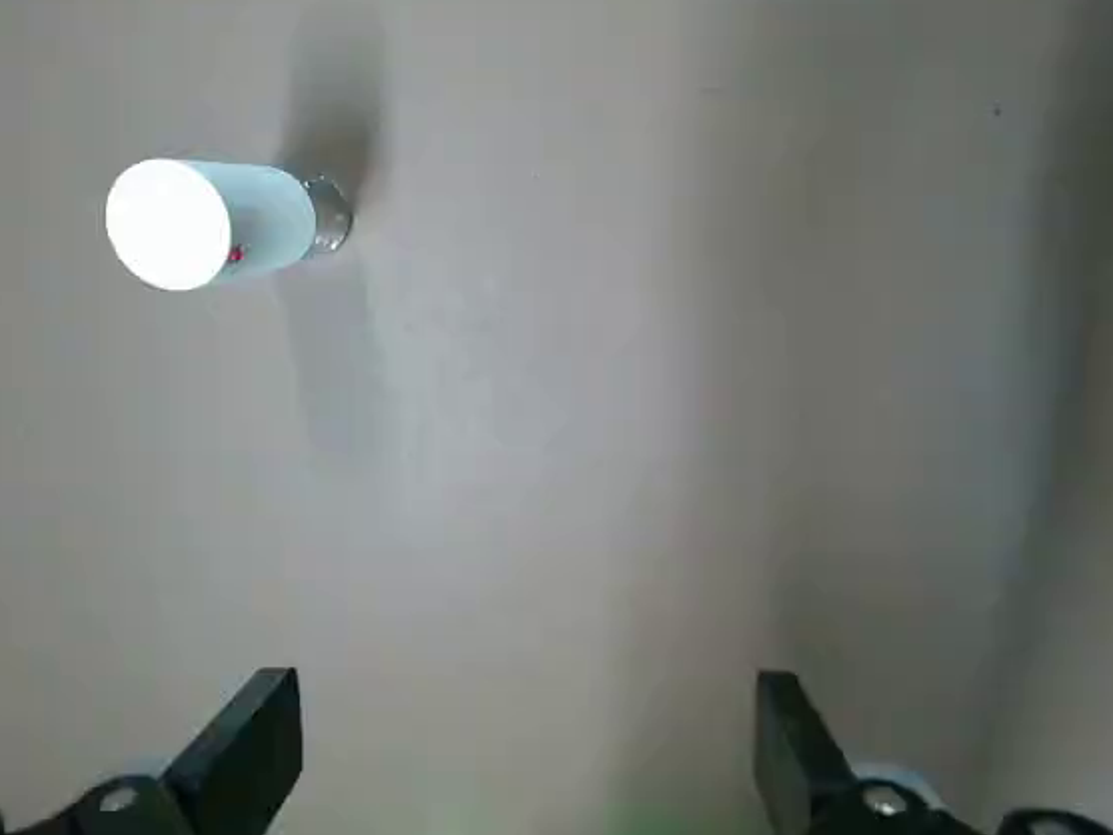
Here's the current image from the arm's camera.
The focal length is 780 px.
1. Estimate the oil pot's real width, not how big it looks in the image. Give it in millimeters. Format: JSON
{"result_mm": 59}
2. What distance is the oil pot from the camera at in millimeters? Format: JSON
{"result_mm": 357}
